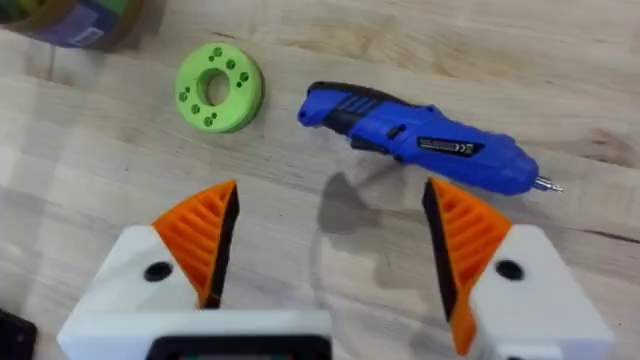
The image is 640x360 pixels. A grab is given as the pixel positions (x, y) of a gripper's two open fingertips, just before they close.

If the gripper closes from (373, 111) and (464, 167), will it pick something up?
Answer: No

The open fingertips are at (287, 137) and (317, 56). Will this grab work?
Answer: No

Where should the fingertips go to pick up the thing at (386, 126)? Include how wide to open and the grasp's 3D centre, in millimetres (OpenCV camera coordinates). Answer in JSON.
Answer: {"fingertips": [[395, 174], [424, 91]], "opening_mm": 75, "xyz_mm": [74, -36, 317]}

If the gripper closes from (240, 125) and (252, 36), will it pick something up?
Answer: No

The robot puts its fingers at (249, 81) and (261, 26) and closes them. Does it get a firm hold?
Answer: No

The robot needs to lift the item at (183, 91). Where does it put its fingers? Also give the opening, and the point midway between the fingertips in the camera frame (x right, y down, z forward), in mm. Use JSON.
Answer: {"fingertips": [[234, 137], [248, 49]], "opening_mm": 90, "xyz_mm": [-84, -82, 369]}

